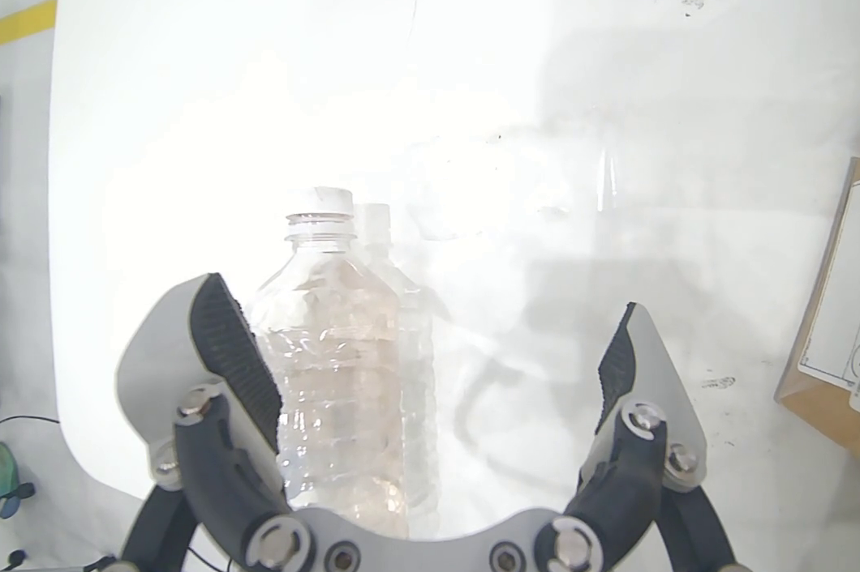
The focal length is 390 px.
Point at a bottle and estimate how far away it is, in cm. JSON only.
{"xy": [372, 217], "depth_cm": 20.0}
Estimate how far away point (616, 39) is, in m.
0.161
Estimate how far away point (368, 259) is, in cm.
20.2
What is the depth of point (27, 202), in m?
1.188
